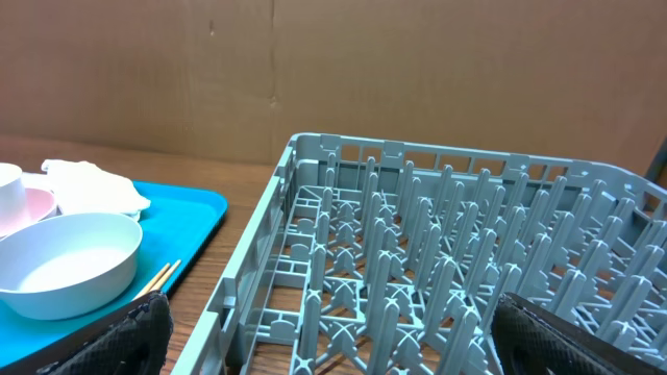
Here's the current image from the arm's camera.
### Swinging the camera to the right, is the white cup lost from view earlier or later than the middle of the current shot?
earlier

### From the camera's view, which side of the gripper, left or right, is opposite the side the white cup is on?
right

